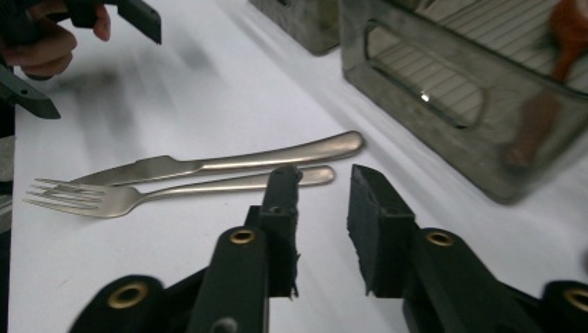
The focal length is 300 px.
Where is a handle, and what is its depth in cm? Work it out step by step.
Position in the image: (340, 146)
Opposite edges: (199, 173), (362, 141)
Apparent span = sqrt((362 - 199)**2 + (173 - 141)**2) = 166 px
Actual span ~ 11.0 cm
Distance from the camera = focal length * actual span / apparent span = 300 * 11.0 / 166 = 19.9 cm
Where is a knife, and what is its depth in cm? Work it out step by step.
Position in the image: (158, 168)
Opposite edges: (72, 180), (364, 142)
Apparent span = sqrt((364 - 72)**2 + (180 - 142)**2) = 294 px
Actual span ~ 21.2 cm
Distance from the camera = focal length * actual span / apparent span = 300 * 21.2 / 294 = 21.6 cm
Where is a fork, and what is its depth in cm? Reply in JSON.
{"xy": [96, 201], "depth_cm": 20.4}
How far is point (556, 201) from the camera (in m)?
0.15
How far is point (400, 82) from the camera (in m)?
0.17
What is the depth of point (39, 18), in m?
0.23
